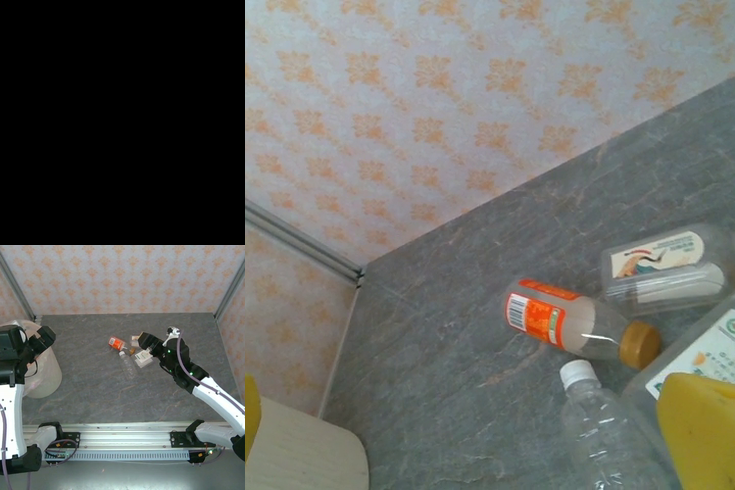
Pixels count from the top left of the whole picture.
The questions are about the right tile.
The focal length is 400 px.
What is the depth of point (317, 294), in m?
0.866
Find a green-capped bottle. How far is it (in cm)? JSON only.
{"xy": [683, 266], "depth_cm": 32.4}
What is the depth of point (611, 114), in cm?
53.1
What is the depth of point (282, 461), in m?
0.452
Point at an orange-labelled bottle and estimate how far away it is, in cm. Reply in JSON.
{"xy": [566, 320], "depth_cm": 37.9}
